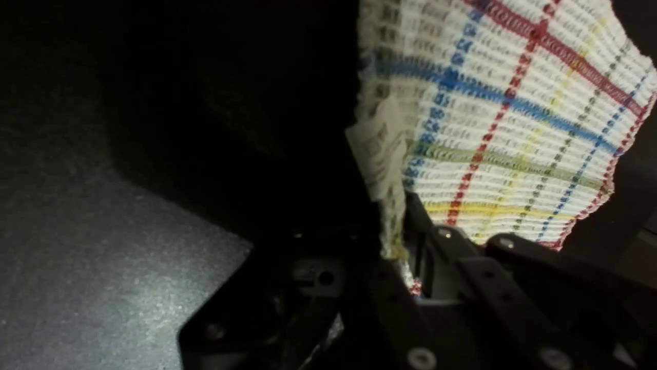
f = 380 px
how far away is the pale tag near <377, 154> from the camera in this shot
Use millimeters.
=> Close to 127 millimeters.
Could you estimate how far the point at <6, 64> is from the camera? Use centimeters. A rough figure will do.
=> Looks like 8 centimeters.
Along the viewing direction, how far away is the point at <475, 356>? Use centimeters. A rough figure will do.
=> It's 8 centimeters away.
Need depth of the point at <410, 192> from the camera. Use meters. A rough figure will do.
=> Looks like 0.17 meters.
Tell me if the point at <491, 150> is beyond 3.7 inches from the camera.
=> Yes.
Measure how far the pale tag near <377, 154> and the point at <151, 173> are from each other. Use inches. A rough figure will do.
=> It comes to 3 inches.
